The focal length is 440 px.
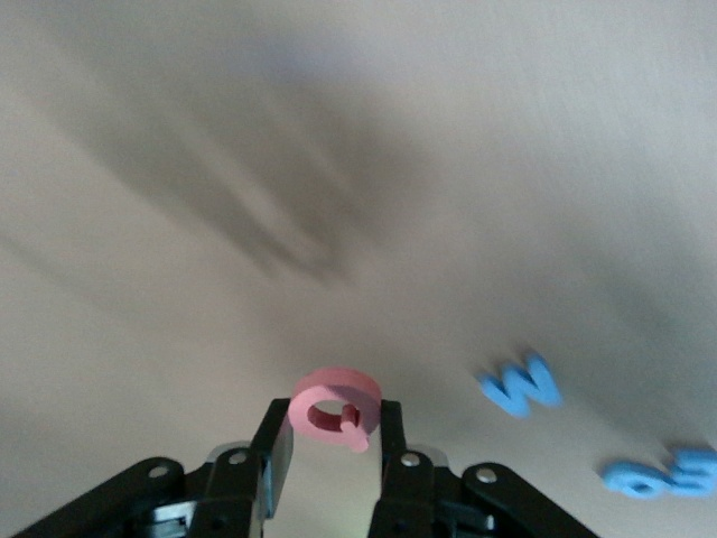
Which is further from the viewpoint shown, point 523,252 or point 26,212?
point 26,212

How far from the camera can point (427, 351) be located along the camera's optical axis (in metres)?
0.246

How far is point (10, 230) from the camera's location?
0.239 metres

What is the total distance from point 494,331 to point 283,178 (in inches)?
5.27

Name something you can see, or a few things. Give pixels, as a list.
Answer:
- pink ring-shaped letter (333,408)

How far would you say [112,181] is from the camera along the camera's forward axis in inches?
8.32

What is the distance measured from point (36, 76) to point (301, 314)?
0.163m

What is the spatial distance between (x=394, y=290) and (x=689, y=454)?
8.24 inches

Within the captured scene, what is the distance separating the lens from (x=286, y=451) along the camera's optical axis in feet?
0.490

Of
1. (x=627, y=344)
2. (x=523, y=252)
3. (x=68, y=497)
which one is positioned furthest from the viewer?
(x=68, y=497)

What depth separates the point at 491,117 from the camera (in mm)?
170

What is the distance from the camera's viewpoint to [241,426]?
0.313m

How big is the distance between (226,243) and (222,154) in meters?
0.048

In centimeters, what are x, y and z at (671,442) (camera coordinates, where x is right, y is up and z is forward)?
(18.7, -10.2, 26.0)

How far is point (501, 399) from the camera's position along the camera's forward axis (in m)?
0.249

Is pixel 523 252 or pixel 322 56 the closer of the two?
pixel 322 56

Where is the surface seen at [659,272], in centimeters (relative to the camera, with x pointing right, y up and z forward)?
(13.7, 0.0, 19.8)

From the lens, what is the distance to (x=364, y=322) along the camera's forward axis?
241 millimetres
